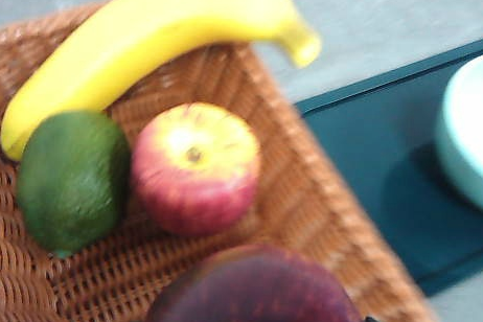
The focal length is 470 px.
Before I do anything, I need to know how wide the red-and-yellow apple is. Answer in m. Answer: 0.066 m
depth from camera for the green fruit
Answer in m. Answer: 0.242 m
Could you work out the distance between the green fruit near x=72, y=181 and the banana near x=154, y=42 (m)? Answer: 0.091 m
